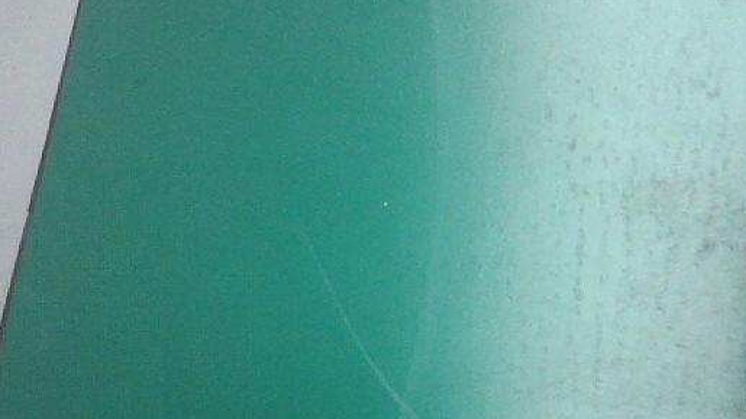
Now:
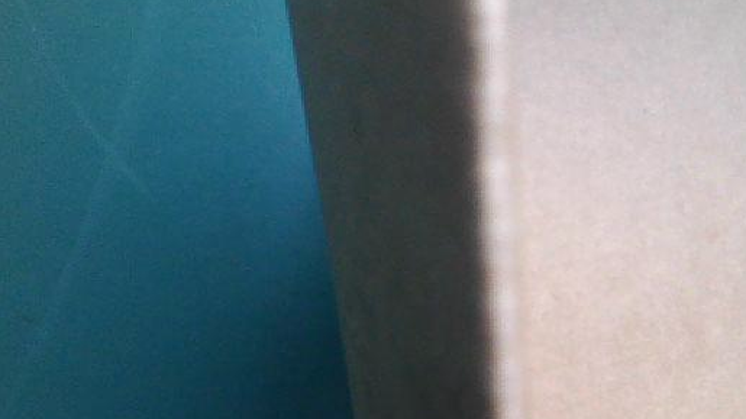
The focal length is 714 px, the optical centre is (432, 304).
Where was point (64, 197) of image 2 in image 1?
out of view
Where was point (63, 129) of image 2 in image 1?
[362, 387]
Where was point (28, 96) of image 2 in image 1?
[336, 364]
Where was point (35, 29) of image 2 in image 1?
[339, 314]
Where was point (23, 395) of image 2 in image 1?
out of view
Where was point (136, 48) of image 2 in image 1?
[414, 318]
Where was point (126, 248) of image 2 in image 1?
out of view
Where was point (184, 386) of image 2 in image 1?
out of view
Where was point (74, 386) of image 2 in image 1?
out of view
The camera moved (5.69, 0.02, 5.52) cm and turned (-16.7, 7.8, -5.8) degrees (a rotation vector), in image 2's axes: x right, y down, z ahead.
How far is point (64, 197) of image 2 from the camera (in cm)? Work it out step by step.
Match in image 1: out of view, so can't triangulate
Estimated depth ≈ 25.6 cm
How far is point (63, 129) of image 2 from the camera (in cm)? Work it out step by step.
Match in image 1: (362, 387)
Lens distortion: small
With the camera's turn undone = (362, 387) rotated by (16.7, -7.8, 5.8) degrees = (263, 164)
Disparity in x = 263 - 63 = 200 px
Pixels from centre = 263 - 432 = -169 px
Depth = (focal length * move right - pixels from centre * move ahead) / disparity = (714 * 5.69 - (-169) * 5.52) / 200 = (4062.66 - (-932.88)) / 200 = 4995.54 / 200 = 25.0 cm
